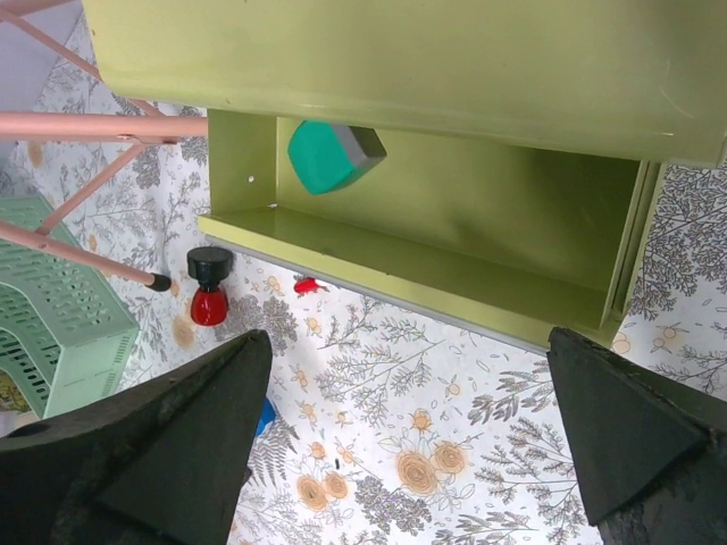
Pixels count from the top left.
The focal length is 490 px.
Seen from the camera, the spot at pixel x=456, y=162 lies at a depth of 26.1 centimeters.
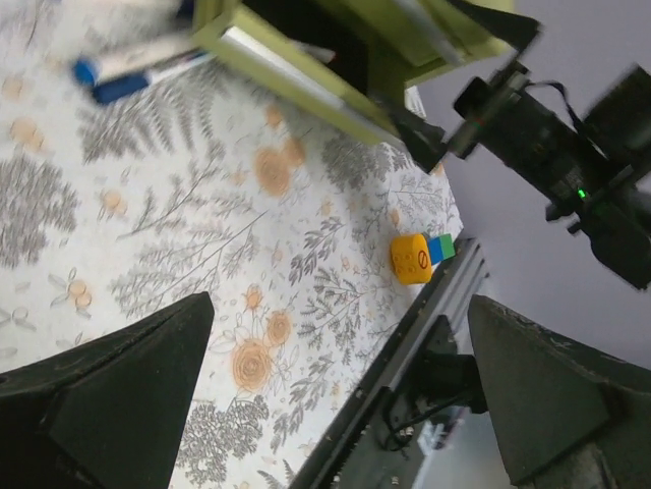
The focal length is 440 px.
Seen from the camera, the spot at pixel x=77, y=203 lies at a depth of 27.5 centimeters.
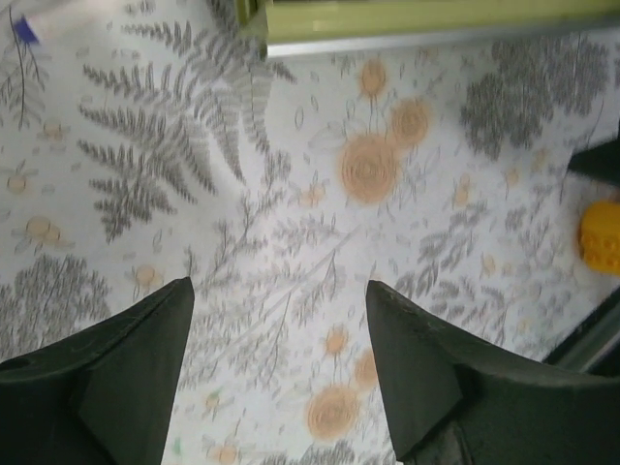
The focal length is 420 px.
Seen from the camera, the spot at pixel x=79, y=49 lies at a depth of 20.3 centimeters.
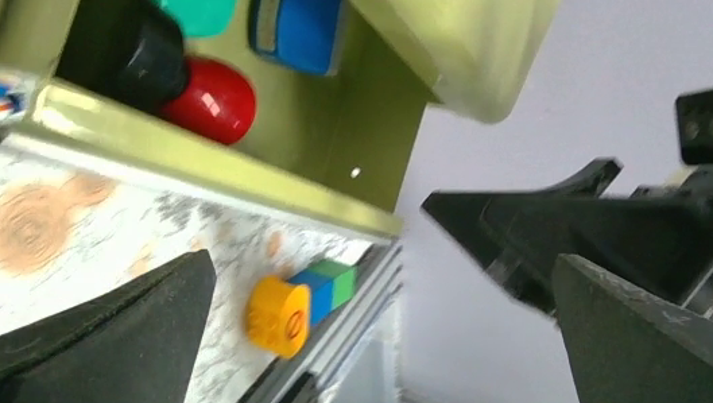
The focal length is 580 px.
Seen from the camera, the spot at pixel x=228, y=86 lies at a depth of 21.9 centimeters.
